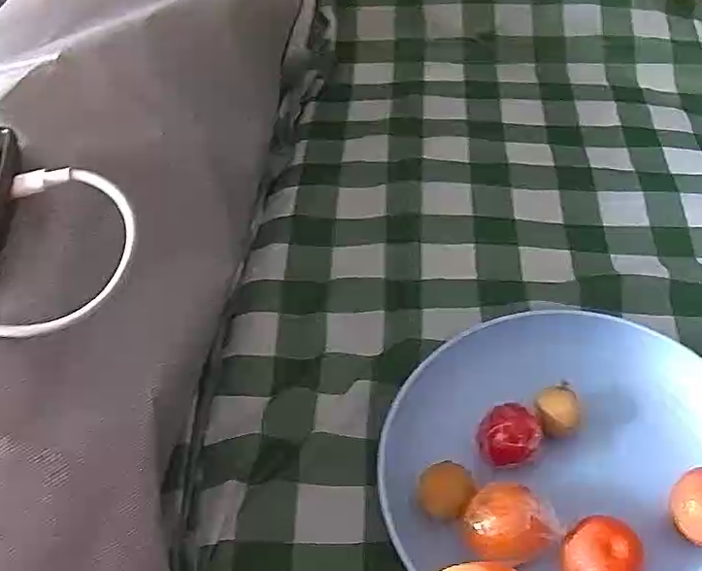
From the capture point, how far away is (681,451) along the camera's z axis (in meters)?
0.335

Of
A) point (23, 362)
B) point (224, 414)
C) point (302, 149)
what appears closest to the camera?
point (23, 362)

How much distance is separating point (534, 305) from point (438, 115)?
215 millimetres

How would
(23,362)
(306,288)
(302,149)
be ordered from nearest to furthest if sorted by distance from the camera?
(23,362)
(306,288)
(302,149)

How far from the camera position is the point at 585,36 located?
597mm

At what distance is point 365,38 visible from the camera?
24.82 inches

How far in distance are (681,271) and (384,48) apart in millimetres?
335

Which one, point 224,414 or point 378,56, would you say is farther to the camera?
point 378,56

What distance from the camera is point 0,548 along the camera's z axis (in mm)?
204

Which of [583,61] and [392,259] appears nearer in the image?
[392,259]

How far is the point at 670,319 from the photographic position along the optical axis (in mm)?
409

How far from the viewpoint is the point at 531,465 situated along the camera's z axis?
339 mm

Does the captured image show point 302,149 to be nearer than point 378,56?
Yes

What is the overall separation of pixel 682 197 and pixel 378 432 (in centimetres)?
29.0

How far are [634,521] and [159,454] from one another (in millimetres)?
219

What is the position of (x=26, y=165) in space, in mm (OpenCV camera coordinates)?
(-137, -55, 283)

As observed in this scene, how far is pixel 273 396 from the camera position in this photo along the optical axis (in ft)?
1.253

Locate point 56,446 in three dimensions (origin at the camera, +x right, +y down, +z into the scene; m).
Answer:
(-0.104, 0.050, 0.234)

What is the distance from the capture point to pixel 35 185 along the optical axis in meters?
0.262

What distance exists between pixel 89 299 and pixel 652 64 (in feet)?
1.700

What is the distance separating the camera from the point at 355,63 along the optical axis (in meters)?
0.622

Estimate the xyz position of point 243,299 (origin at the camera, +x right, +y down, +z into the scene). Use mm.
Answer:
(-65, 7, 432)

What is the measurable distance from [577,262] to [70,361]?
0.316 metres
